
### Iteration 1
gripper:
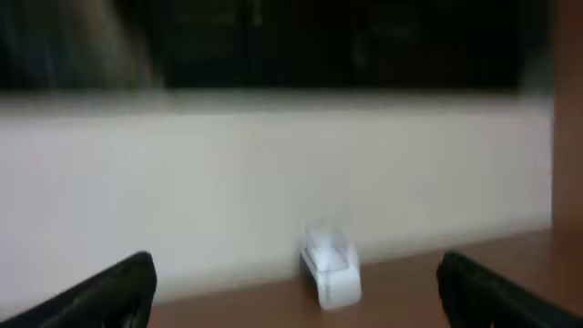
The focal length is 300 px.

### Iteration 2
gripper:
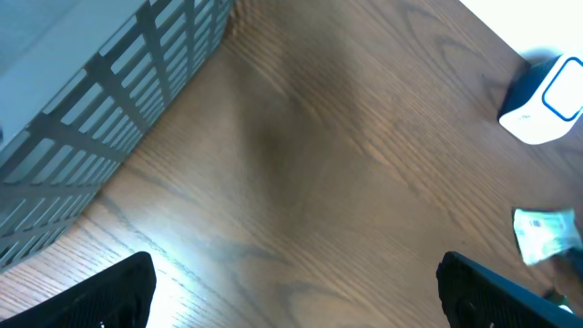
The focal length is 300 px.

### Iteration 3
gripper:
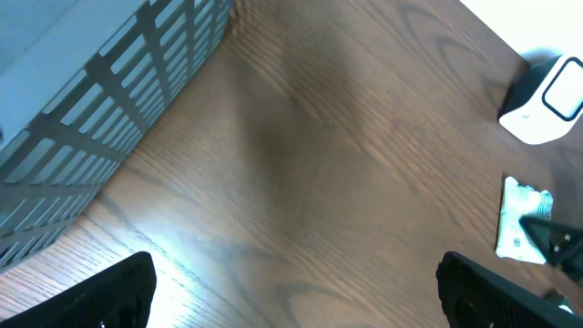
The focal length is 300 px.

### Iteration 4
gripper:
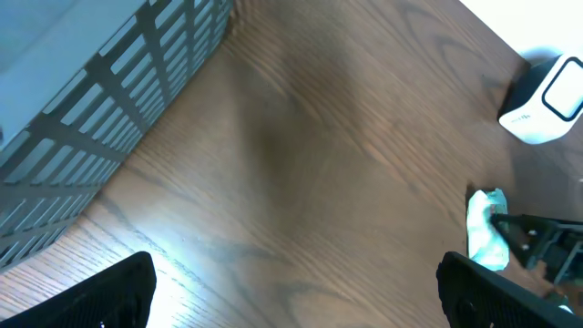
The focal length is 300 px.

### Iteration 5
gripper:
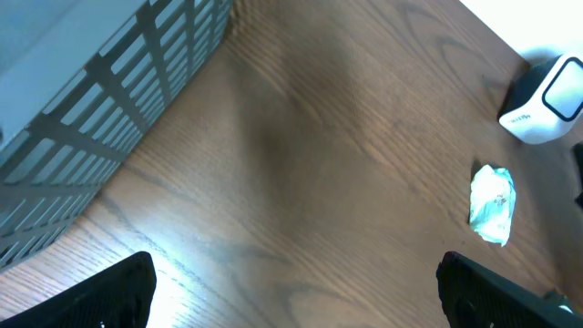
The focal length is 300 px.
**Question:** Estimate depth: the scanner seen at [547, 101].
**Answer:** 447mm

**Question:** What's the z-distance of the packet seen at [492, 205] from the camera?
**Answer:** 467mm

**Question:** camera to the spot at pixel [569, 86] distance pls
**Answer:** 446mm

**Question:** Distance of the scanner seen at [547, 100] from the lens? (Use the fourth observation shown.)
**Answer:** 446mm

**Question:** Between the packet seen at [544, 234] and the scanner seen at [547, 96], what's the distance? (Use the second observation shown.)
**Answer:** 232mm

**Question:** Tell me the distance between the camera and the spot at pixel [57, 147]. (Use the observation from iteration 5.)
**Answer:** 169mm

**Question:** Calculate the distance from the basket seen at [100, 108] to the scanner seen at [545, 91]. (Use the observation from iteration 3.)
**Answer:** 572mm

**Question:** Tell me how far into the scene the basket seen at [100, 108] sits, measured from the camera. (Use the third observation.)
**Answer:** 185mm

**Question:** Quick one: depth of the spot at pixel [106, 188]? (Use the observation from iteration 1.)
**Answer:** 551mm

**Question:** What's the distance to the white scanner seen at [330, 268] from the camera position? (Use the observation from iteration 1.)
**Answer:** 541mm

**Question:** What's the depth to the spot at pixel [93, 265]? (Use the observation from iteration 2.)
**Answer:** 325mm

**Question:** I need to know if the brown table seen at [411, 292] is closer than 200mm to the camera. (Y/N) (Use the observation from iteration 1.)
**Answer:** N

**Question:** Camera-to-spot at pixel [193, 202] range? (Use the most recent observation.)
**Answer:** 360mm

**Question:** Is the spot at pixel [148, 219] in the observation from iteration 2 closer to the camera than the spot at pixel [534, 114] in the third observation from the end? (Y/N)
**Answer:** Y

